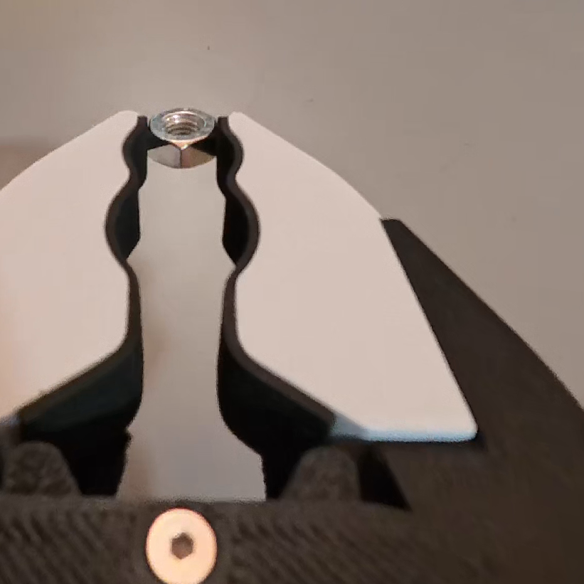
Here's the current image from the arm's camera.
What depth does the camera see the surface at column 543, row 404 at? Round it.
It's 3 in away.
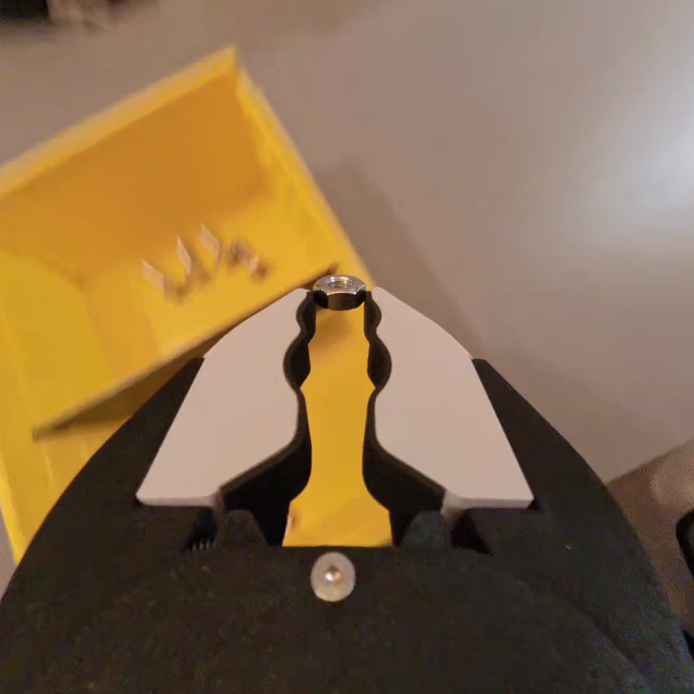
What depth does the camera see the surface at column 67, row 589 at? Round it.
It's 2 in away.
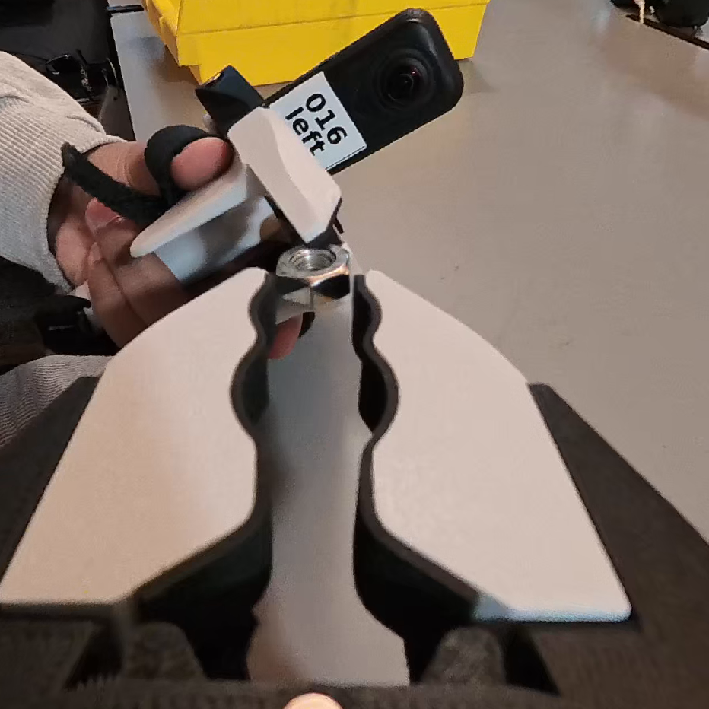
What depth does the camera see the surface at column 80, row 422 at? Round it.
It's 3 in away.
